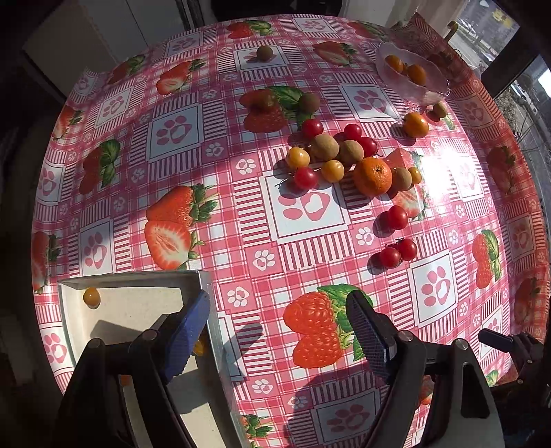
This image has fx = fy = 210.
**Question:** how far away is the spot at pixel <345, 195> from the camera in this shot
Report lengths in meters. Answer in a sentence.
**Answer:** The range from the camera to the spot at pixel <345, 195> is 0.201 m.

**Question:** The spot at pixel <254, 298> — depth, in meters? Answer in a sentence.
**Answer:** The spot at pixel <254, 298> lies at roughly 0.184 m from the camera.

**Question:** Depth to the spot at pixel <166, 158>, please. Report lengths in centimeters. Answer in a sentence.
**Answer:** Seen from the camera, the spot at pixel <166, 158> lies at a depth of 20.7 cm.

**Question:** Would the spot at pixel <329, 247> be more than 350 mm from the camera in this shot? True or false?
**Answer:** False.

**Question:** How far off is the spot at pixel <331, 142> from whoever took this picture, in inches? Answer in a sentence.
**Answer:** Along the camera's viewing axis, the spot at pixel <331, 142> is 7.3 in out.

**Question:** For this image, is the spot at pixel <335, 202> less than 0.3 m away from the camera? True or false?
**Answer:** True.

